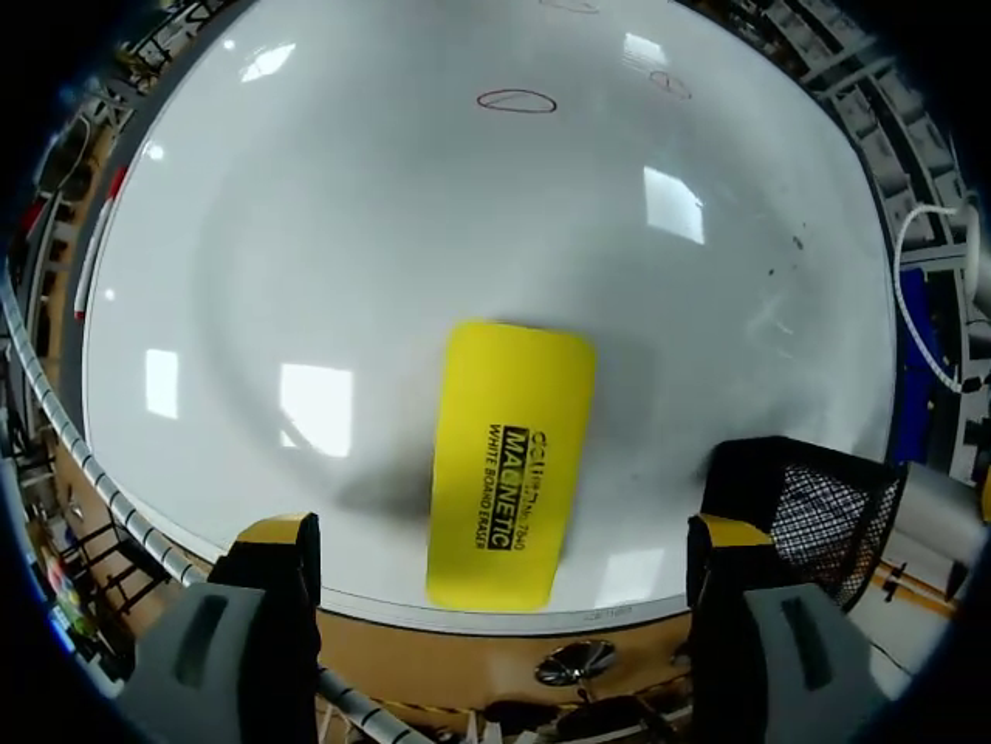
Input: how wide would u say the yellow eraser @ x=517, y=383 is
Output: 4.8 centimeters
